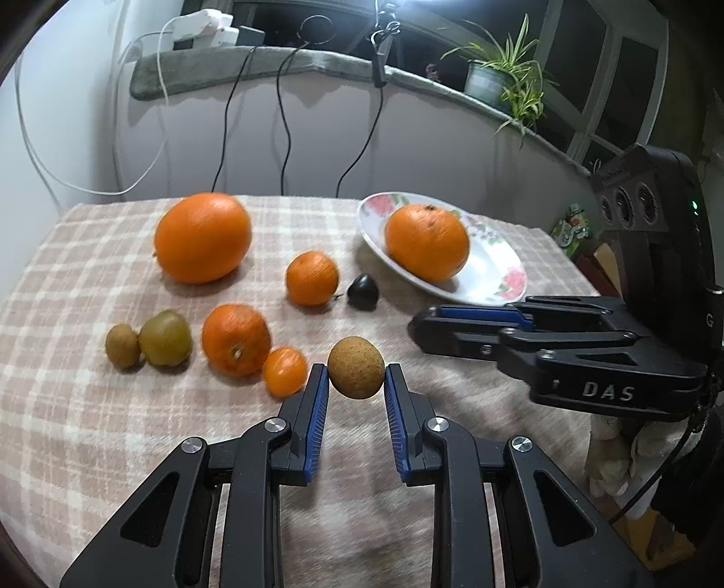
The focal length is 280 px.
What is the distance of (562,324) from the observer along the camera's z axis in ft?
0.438

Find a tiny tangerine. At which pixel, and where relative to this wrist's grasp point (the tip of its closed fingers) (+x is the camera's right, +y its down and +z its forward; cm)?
(285,371), offset (-3.5, 0.1, 0.3)

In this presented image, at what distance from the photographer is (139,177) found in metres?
0.353

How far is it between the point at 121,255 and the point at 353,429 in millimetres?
238

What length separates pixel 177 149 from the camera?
0.352 metres

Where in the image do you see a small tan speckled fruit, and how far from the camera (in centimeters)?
(356, 373), 11.2 centimeters

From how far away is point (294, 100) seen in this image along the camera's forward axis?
0.361 meters

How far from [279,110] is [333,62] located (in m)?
0.121

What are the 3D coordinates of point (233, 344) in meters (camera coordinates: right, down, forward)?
(-0.060, 0.022, 0.125)

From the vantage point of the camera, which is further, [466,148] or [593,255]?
[593,255]

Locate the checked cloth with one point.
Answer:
[68, 430]

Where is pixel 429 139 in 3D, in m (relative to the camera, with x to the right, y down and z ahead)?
(0.143, -0.319, 0.472)

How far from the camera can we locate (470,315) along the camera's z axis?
150 millimetres

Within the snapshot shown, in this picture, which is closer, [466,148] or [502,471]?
[502,471]

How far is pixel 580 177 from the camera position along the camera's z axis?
2.024ft

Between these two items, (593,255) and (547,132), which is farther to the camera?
(547,132)

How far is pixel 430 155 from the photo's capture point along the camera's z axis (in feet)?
1.643

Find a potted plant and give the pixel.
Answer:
(502, 77)

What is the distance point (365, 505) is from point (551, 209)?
3.081 feet

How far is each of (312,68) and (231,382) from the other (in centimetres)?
43.6

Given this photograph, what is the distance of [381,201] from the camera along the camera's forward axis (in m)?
0.280
